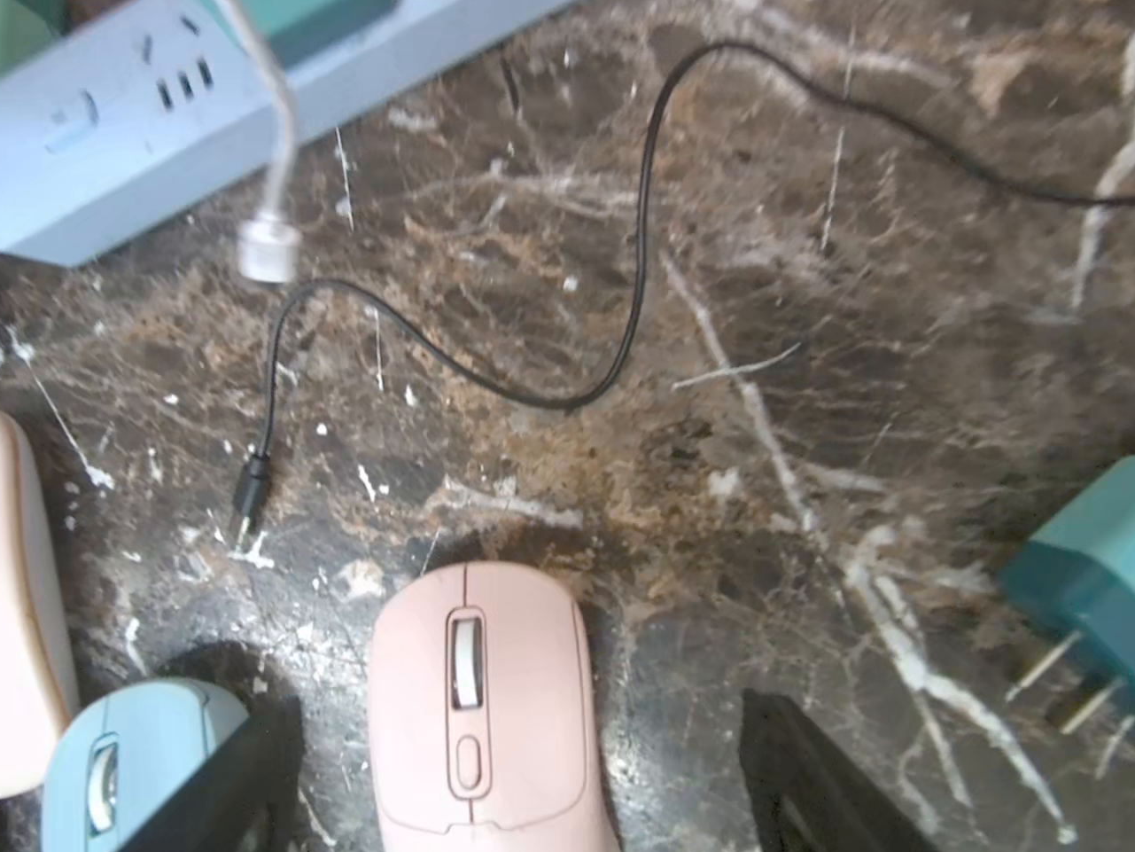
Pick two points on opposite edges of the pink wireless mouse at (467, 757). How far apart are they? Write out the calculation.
Actual size ≈ 5.4 cm
Edge pixels: (373, 772), (596, 737)
Size in the image = √((596 - 373)² + (772 - 737)²) = 226 px
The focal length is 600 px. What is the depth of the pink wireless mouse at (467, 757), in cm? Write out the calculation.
Depth = focal length · actual size / size in the image = 600 · 5.4 / 226 = 14.3 cm
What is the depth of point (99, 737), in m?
0.15
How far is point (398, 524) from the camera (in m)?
0.18
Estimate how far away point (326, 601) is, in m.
0.18
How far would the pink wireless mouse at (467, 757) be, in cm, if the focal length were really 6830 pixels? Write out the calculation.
Depth = focal length · actual size / size in the image = 6830 · 5.4 / 226 = 163.2 cm
